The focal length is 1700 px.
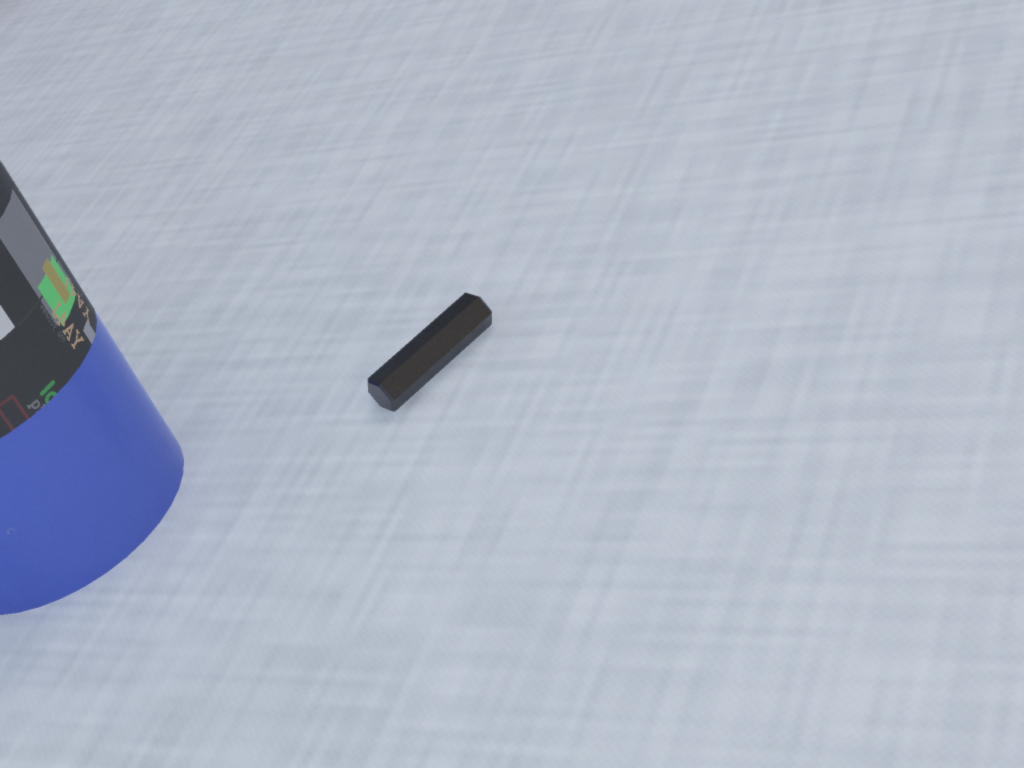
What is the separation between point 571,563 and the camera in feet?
1.00

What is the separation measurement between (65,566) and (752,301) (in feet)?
0.50

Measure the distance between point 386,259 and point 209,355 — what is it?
0.05 m

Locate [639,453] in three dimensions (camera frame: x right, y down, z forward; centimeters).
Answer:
(2.4, 1.3, 32.3)

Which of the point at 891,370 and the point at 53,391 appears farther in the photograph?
the point at 53,391

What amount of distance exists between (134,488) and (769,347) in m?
0.14

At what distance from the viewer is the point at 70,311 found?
13.49 inches

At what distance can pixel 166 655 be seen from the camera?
1.073ft

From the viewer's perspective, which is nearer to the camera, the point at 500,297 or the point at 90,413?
the point at 90,413

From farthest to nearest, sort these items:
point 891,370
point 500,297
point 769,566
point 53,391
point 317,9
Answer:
point 317,9 > point 500,297 > point 53,391 > point 891,370 > point 769,566

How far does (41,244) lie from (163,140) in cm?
18.4

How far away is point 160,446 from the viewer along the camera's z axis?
1.200 ft

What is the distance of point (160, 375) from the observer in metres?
0.41

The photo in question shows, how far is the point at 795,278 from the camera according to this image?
0.35 m

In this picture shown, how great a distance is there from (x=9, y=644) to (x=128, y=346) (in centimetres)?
10.0

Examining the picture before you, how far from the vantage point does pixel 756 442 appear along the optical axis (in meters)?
0.31

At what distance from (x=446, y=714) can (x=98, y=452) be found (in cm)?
10.3

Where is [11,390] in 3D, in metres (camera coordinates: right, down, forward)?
(-0.097, 0.001, 0.330)

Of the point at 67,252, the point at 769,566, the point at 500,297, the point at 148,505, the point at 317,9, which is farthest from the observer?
the point at 317,9

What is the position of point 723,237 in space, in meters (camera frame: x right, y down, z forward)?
(0.046, -0.032, 0.369)

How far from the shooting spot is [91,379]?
345 millimetres

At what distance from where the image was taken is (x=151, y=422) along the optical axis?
14.36 inches

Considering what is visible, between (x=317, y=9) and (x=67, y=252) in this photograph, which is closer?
(x=67, y=252)
